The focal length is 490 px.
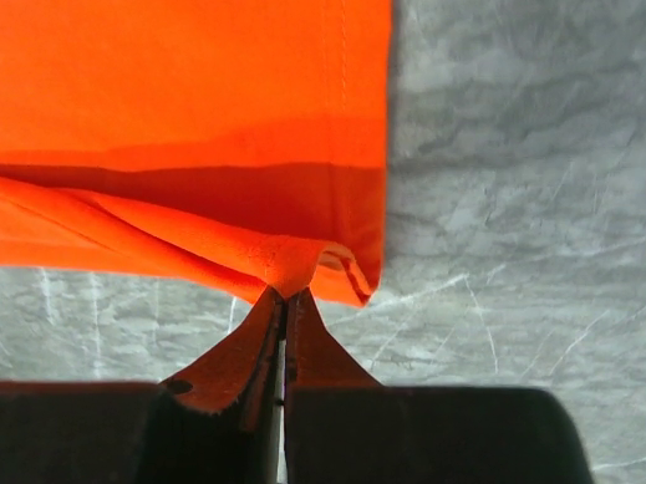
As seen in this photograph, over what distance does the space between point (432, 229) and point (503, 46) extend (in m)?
0.070

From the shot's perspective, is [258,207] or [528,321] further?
[528,321]

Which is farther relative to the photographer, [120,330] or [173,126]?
[120,330]

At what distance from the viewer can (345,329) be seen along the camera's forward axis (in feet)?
0.772

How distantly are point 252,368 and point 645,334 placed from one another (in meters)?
0.182

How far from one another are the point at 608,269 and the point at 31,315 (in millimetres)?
302

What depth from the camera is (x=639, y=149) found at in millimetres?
145

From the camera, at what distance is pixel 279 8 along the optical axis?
133 millimetres

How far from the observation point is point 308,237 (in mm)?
181

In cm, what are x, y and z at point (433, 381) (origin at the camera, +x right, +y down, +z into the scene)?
(5.6, 7.1, 25.2)

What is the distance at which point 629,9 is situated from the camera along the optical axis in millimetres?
120

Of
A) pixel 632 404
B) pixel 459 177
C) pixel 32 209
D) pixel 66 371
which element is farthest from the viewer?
pixel 66 371

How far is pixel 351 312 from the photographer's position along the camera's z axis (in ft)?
0.740

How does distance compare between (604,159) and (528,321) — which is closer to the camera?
(604,159)

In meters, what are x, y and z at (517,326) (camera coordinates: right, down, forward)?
(0.082, 0.036, 0.210)

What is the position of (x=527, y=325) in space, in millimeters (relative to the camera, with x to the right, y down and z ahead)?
(86, 35, 208)

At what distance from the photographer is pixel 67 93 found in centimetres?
16.5

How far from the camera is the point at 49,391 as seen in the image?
1.31 inches

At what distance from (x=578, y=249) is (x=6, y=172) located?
0.222 meters

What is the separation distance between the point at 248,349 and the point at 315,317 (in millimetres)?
25

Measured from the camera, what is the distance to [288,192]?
0.568ft

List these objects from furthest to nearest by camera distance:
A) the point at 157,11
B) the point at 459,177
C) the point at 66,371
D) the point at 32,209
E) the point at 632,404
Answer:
the point at 66,371 → the point at 632,404 → the point at 32,209 → the point at 459,177 → the point at 157,11

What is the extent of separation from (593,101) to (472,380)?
0.151 meters
